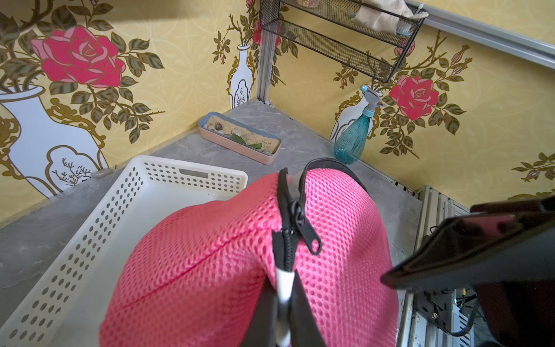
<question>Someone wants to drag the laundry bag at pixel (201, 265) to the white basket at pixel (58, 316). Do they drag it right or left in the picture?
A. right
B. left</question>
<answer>B</answer>
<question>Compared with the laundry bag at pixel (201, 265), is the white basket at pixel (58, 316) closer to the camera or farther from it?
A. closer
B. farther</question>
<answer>B</answer>
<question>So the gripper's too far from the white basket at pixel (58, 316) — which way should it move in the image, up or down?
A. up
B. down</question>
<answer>B</answer>
